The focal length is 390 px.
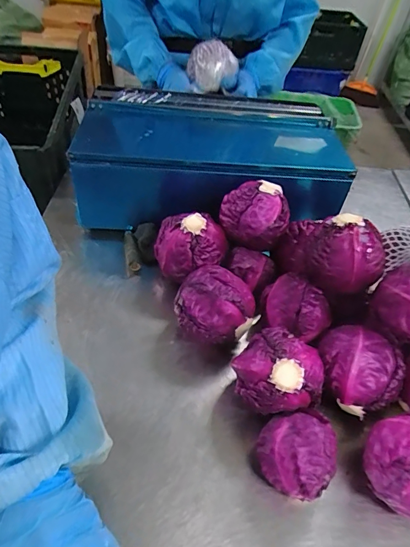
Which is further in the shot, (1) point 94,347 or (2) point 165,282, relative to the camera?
(2) point 165,282

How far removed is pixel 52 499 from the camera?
0.31 meters

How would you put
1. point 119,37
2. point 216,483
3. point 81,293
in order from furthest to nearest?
point 119,37 → point 81,293 → point 216,483

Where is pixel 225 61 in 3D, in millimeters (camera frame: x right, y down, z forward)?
(46, -490, 895)

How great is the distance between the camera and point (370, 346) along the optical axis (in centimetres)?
51.0

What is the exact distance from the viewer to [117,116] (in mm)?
783

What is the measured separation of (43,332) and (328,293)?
0.41 metres

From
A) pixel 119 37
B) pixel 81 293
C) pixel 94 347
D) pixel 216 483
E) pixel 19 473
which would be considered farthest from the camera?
pixel 119 37

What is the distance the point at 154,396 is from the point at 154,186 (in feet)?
1.21

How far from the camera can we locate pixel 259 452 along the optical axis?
0.48 m

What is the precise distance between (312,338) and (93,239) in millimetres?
446

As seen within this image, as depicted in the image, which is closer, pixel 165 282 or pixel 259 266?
pixel 259 266

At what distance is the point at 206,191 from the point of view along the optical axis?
2.324 ft

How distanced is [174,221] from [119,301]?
164 mm

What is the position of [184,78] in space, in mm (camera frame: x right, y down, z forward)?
(-47, -454, 901)

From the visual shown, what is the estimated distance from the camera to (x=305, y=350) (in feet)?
1.65

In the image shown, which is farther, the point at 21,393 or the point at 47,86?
the point at 47,86

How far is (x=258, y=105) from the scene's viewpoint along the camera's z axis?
82.9 cm

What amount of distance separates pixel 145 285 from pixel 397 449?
1.504 feet

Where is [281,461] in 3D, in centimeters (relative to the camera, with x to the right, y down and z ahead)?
(8.8, 21.6, 44.5)

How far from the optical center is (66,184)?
2.882ft

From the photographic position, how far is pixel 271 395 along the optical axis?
478 millimetres

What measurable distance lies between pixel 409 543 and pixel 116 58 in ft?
3.84
